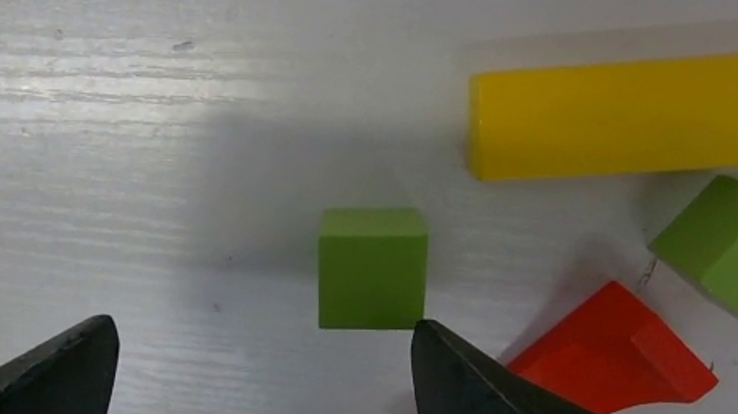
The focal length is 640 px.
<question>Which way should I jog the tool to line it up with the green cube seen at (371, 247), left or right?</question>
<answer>Right</answer>
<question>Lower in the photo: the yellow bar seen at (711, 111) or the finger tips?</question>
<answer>The finger tips</answer>
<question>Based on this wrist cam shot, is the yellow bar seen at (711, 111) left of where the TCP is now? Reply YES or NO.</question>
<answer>NO</answer>
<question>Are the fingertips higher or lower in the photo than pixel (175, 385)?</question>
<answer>Higher</answer>
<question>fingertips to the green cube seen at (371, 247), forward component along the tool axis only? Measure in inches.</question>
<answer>0.6 in</answer>
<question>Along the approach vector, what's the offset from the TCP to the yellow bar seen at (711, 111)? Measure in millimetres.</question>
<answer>38 mm</answer>
